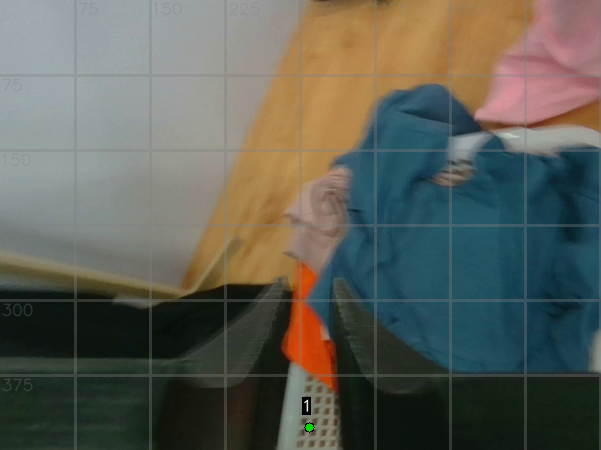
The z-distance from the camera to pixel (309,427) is 413 millimetres.
